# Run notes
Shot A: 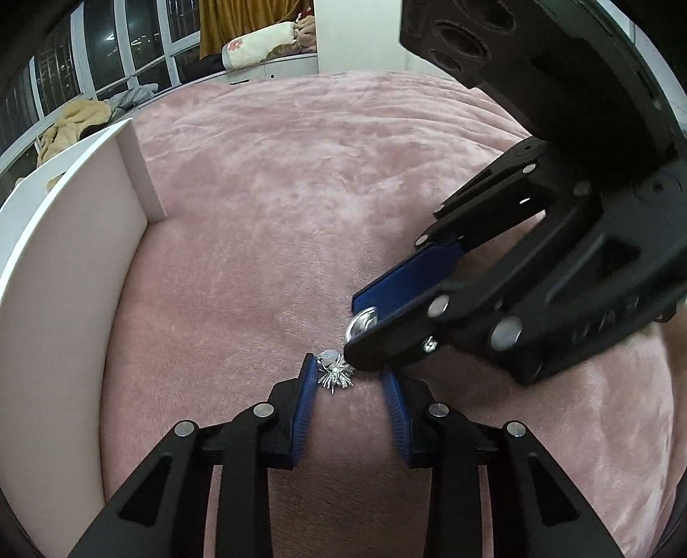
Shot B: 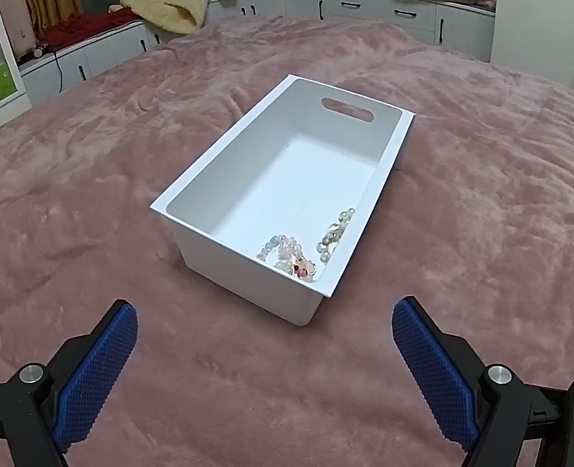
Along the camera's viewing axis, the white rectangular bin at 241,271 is 312 millimetres out.
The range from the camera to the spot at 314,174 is 487 millimetres.
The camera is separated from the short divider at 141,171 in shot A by 141 millimetres.
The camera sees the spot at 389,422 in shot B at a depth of 272 millimetres.
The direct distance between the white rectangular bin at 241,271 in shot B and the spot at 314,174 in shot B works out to 225 millimetres.
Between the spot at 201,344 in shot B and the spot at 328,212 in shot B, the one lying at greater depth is the spot at 328,212 in shot B.
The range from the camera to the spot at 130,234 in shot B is 407 millimetres.
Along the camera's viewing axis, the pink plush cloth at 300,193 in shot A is 181 millimetres out.
